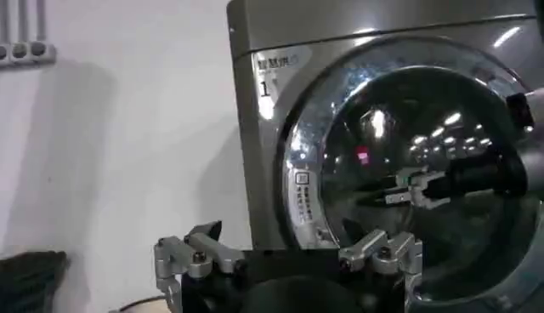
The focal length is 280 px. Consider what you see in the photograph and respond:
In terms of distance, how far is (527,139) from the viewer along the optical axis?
1.100 ft

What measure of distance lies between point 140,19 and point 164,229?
3.252 feet

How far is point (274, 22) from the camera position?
0.592 meters

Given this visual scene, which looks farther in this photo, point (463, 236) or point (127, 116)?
point (127, 116)

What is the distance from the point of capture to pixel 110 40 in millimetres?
1321

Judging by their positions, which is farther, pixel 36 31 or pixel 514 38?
pixel 36 31

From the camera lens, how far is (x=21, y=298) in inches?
39.53

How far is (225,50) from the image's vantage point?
4.219 feet

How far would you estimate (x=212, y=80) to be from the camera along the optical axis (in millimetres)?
1264

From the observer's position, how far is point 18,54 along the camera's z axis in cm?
131.9

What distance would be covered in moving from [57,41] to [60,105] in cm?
32.2

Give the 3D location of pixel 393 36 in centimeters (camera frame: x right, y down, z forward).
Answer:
(25.9, -26.5, 60.0)

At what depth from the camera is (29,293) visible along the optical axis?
1.029 m

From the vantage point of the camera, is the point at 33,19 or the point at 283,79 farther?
the point at 33,19

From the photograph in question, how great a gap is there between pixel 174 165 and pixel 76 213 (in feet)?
1.550

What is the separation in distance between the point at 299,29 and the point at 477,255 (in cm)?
58.8

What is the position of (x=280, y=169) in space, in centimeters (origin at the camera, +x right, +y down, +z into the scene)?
(1.5, 1.9, 56.0)

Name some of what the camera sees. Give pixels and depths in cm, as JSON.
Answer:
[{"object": "door", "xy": [406, 110], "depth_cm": 59.9}]
